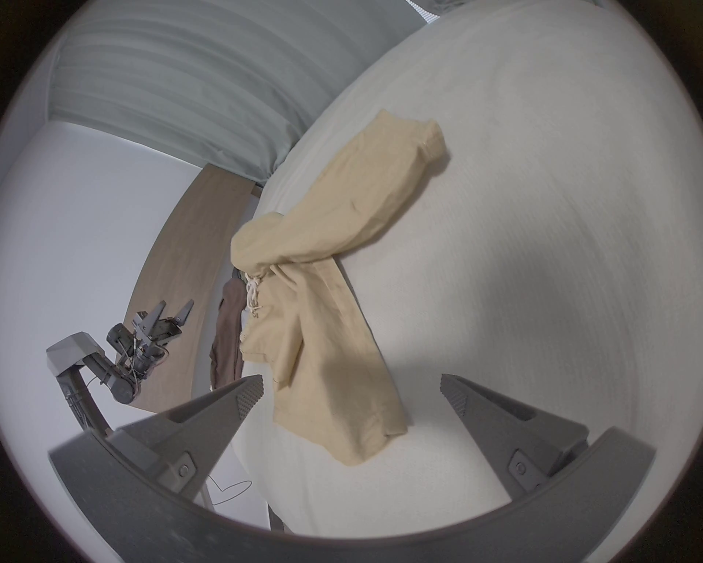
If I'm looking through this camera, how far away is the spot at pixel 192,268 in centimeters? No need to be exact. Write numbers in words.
Eighty-one centimetres
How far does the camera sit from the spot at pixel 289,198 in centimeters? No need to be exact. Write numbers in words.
Fifty centimetres
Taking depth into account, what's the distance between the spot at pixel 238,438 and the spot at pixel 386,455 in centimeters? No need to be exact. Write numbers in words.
Forty-three centimetres
